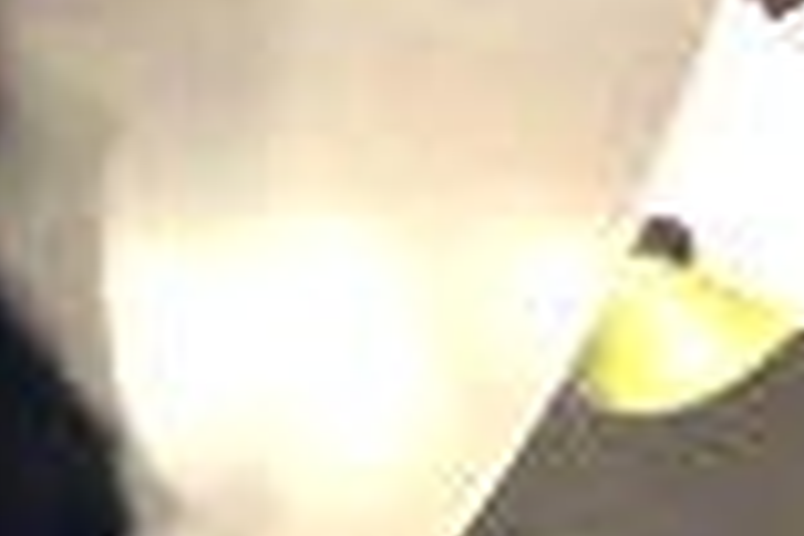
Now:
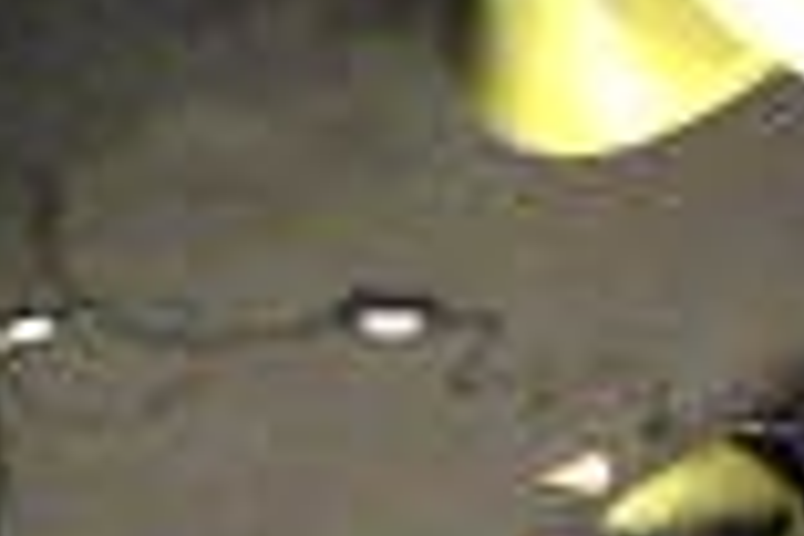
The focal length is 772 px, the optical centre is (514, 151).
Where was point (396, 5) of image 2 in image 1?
hidden
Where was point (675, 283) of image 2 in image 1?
[748, 494]
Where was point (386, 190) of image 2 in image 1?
hidden
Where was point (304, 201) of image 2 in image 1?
hidden
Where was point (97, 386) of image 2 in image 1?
out of view
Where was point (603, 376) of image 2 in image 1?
out of view
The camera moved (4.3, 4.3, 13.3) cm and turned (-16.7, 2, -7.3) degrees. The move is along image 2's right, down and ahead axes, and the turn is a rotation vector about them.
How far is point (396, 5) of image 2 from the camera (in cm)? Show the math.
Same point in image 1: hidden, so can't triangulate
Depth by eye ≈ 96.7 cm
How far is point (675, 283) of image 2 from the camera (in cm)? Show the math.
Same point in image 1: (748, 494)
Lens distortion: too large to triangulate
Depth by eye ≈ 165.2 cm
